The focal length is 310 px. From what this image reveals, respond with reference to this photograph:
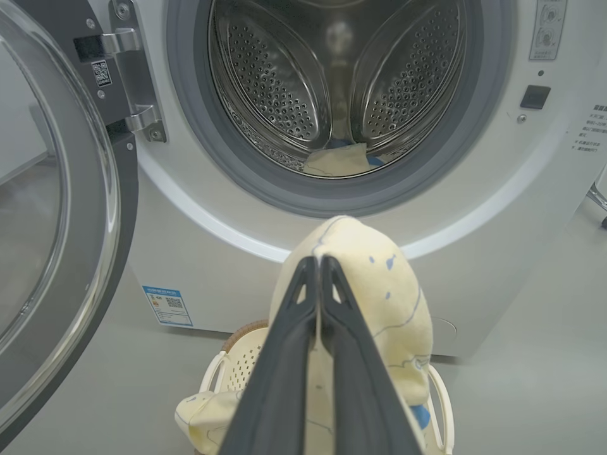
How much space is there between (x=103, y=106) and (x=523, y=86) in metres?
0.383

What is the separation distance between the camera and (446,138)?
0.322 meters

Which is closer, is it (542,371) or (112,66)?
(112,66)

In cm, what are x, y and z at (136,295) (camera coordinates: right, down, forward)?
(-35.4, 14.5, 67.9)

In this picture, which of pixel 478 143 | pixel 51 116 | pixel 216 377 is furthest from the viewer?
pixel 216 377

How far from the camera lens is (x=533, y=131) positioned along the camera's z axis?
0.299 meters

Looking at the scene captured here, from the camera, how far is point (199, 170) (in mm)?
383

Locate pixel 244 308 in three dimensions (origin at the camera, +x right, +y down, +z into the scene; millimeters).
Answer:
(-96, 132, 520)

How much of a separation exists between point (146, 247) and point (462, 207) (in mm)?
430

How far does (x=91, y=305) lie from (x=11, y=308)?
0.081 metres

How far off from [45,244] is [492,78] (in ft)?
1.344

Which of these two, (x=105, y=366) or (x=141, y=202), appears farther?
(x=105, y=366)

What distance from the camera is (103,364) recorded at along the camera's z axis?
558mm

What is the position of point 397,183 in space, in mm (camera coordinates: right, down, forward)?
(110, -52, 362)

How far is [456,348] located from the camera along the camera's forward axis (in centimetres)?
52.7

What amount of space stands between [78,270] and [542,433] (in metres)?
0.659

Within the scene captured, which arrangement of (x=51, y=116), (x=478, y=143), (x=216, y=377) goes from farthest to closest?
(x=216, y=377)
(x=478, y=143)
(x=51, y=116)

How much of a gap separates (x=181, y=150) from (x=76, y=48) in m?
0.141

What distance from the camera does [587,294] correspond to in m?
0.692

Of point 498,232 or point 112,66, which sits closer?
point 112,66

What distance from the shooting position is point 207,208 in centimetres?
41.8

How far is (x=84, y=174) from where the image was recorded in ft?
0.841

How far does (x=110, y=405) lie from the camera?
0.504 metres
